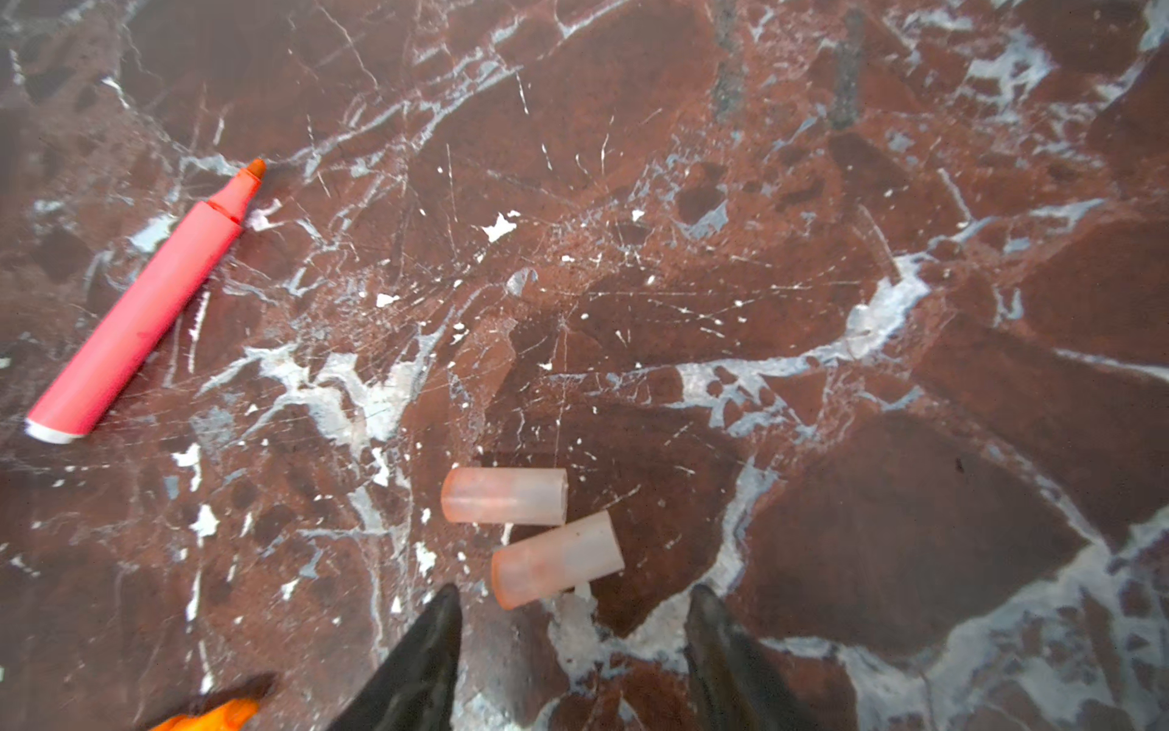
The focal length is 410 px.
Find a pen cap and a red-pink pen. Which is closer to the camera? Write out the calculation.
Pen cap: pixel (521, 496), depth: about 11.9 cm
Red-pink pen: pixel (87, 387), depth: about 15.1 cm
Comparison: 11.9 < 15.1
Closer to the camera: pen cap
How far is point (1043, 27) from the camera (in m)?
0.146
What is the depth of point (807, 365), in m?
0.129
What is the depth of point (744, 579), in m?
0.117
